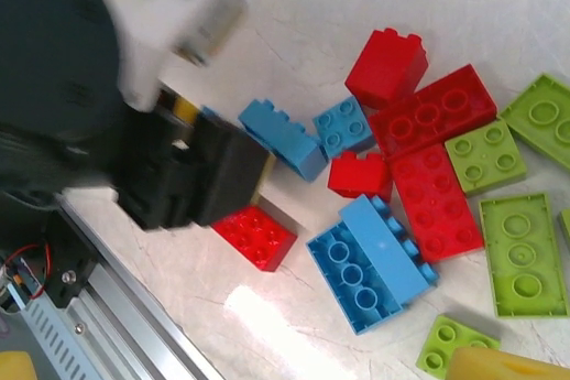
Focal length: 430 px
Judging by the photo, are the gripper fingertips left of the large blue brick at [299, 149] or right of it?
left
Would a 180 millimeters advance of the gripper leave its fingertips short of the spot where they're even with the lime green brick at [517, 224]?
no
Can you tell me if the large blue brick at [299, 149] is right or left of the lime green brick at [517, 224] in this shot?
left
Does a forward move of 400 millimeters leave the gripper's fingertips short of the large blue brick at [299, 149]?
no
